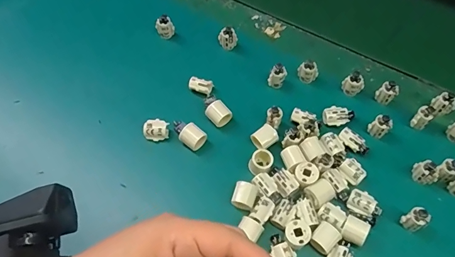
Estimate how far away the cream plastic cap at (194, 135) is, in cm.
34.6
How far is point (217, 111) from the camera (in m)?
0.351
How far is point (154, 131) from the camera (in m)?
0.347
